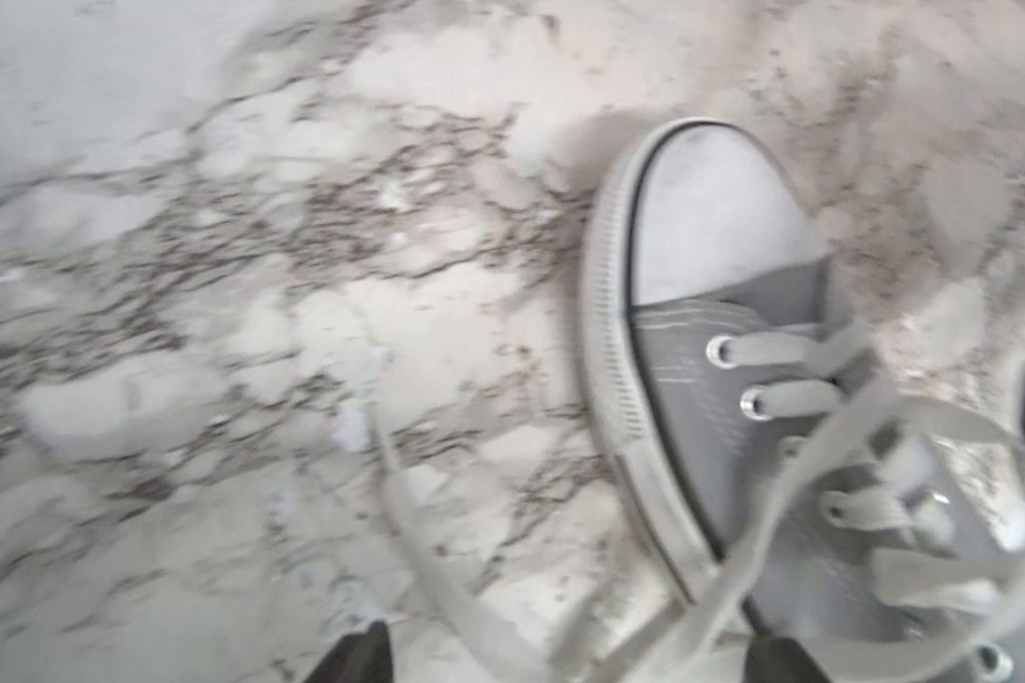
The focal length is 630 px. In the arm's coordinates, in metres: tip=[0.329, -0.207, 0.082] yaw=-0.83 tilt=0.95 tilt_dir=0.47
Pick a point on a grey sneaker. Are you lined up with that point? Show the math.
Grey sneaker: at (729, 358)
Spot straight below the gripper: (463, 649)
Offset right in the picture ≈ 0.059 m
Offset up in the picture ≈ 0.066 m
Picture right, in the arm's axes = (cos(yaw), sin(yaw)) = (cos(-0.83), sin(-0.83)) = (0.675, -0.738)
Picture up, in the arm's axes = (-sin(yaw), cos(yaw)) = (0.738, 0.675)
Move = offset right × picture right + offset up × picture up = 0.059 × (0.675, -0.738) + 0.066 × (0.738, 0.675) = (0.089, 0.001) m
Goal = tip + move = (0.329, -0.207) + (0.089, 0.001) = (0.418, -0.206) m
Length of the move = √(0.089² + 0.001²) = 0.089 m
Lined up (within 0.02 m)? 0.089 ≥ 0.02, so no
